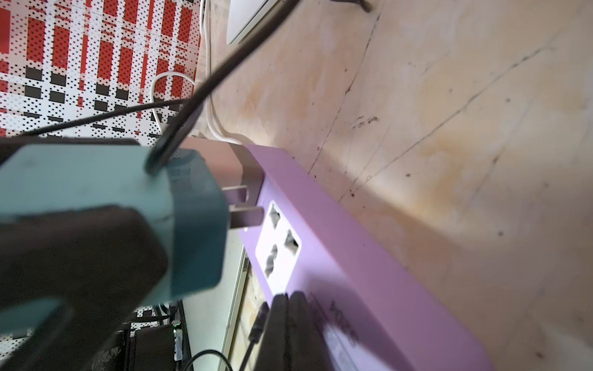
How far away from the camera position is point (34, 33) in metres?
0.42

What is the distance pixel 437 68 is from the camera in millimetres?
81

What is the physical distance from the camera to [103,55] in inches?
18.90

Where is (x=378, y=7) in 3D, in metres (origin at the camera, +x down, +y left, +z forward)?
(-0.069, -0.034, 0.101)

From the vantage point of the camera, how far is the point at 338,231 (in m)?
0.10

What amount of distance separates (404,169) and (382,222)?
2.0cm

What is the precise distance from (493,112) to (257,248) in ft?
0.37

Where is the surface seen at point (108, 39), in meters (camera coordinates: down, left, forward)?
(-0.277, 0.383, 0.477)

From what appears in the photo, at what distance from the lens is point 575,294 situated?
56 millimetres

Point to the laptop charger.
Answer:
(85, 192)

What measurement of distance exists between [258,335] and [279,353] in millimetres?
55

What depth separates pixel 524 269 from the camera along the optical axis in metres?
0.06

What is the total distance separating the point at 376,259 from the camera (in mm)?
90

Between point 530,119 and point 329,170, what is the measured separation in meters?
0.07

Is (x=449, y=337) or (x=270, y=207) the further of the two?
(x=270, y=207)

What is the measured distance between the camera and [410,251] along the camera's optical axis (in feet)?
0.28

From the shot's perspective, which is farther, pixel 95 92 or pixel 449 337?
pixel 95 92

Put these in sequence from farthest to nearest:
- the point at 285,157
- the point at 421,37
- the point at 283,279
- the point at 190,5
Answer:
the point at 190,5 → the point at 285,157 → the point at 283,279 → the point at 421,37

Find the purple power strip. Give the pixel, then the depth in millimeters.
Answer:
(373,281), 82 millimeters
